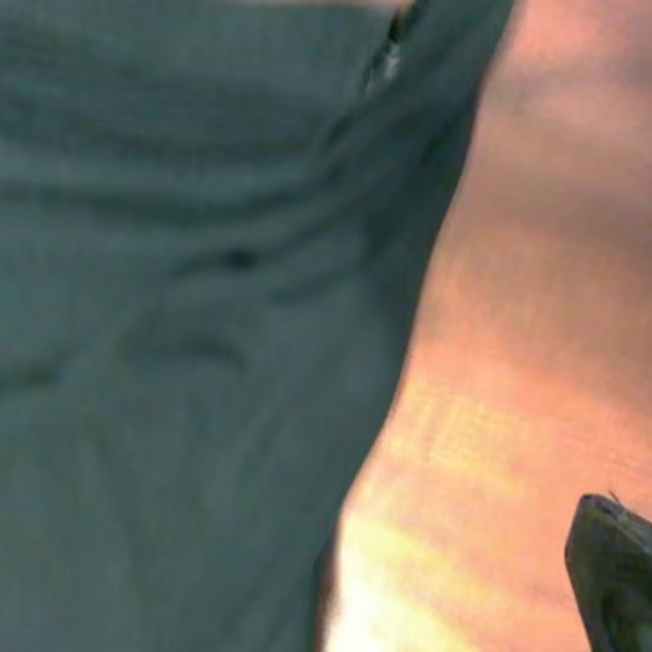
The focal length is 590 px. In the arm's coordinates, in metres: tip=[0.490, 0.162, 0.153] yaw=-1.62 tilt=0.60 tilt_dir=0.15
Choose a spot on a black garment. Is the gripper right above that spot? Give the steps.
Black garment: pixel (76, 207)
Going straight down, the gripper lands at: (328, 463)
Error right in the picture: about -0.120 m
Error up in the picture: about 0.117 m
Picture right, in the arm's axes = (cos(yaw), sin(yaw)) = (cos(-1.62), sin(-1.62)) = (-0.049, -0.999)
Picture up, in the arm's axes = (-sin(yaw), cos(yaw)) = (0.999, -0.049)
Move = error right * picture right + error up * picture up = -0.120 * (-0.049, -0.999) + 0.117 * (0.999, -0.049) = (0.123, 0.114) m
New position = tip + move = (0.490, 0.162) + (0.123, 0.114) = (0.613, 0.276) m
Length of the move = sqrt(0.123^2 + 0.114^2) = 0.168 m
Lined up (within 0.02 m)? 0.168 >= 0.02, so no
